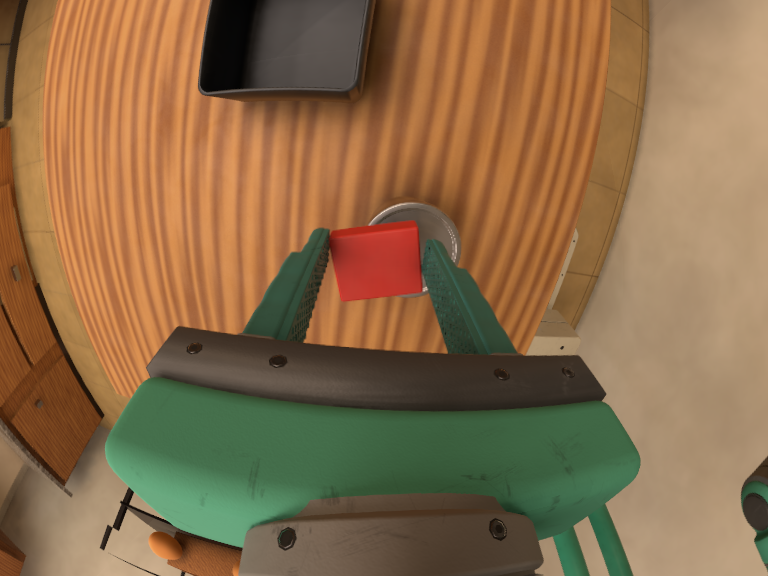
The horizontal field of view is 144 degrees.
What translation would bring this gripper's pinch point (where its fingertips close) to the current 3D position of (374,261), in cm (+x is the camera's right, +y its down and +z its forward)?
(-0.2, 0.8, -0.2)

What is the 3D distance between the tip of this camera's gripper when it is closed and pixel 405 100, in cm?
15.1

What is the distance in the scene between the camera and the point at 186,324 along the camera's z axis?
35.2 cm

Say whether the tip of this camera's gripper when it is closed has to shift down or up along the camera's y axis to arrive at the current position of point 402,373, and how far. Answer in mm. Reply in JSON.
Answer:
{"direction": "down", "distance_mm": 47}

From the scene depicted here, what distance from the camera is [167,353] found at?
2.55 inches

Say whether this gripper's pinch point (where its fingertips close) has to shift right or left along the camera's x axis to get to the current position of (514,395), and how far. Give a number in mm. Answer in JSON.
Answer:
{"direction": "right", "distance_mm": 38}

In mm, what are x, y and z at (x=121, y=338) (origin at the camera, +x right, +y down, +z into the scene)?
(-430, 83, 364)

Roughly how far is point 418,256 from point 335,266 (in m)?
0.057

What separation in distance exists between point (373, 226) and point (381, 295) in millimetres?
49

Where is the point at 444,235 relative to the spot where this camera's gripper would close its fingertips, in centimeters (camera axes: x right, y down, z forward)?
(5.6, -1.8, 4.4)

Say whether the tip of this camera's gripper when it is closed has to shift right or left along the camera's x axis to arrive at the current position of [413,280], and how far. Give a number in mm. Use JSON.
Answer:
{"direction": "right", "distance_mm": 25}

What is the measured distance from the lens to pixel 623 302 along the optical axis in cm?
112.5

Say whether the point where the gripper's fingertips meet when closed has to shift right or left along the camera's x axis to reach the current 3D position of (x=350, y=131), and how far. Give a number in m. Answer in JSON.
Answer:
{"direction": "left", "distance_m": 0.026}

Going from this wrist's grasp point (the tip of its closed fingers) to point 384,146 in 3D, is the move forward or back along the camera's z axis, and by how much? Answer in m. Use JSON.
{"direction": "forward", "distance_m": 0.056}

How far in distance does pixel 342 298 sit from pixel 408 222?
0.234 feet

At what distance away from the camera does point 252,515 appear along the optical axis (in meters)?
0.039

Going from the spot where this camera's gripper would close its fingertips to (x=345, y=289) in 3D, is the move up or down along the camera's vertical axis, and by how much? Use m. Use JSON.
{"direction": "down", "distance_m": 0.027}

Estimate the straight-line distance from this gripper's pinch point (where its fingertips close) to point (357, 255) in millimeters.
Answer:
15

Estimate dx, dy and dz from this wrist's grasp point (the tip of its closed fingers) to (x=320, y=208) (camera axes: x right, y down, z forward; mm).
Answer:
(-58, -52, 83)

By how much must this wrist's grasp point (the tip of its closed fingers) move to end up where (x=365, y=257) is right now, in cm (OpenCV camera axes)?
(-0.8, 0.6, -0.4)
